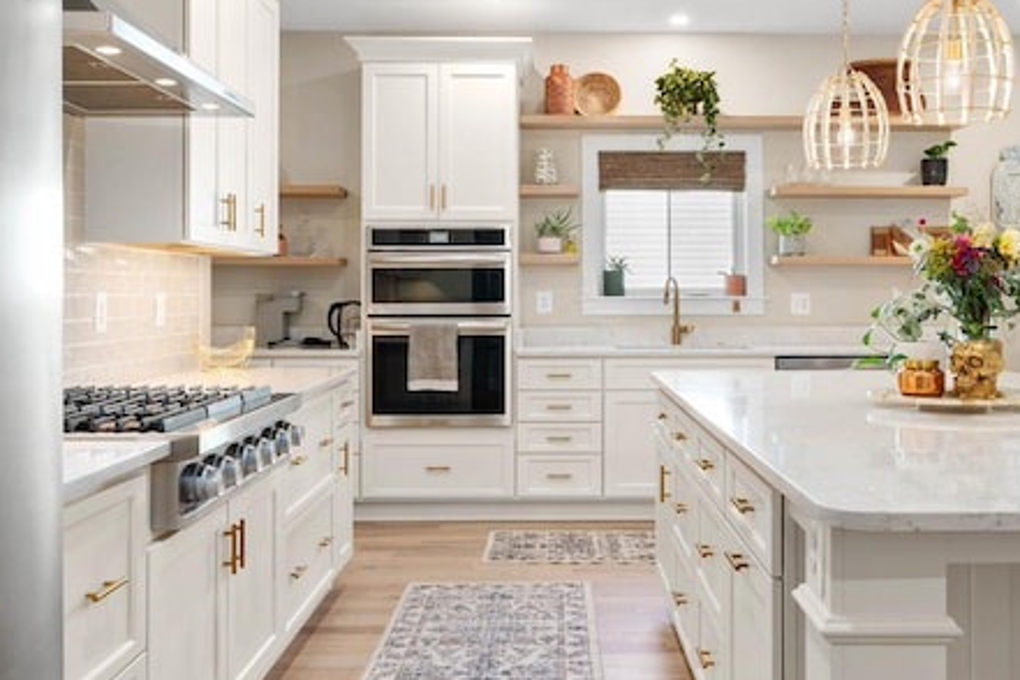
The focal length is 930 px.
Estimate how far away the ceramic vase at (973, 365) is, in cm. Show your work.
Edges: (976, 338), (976, 400)
Real size: about 15.7 cm
Apparent size = 400 - 338 = 62 px
Depth = focal length * real size / apparent size = 930 * 15.7 / 62 = 235.5 cm
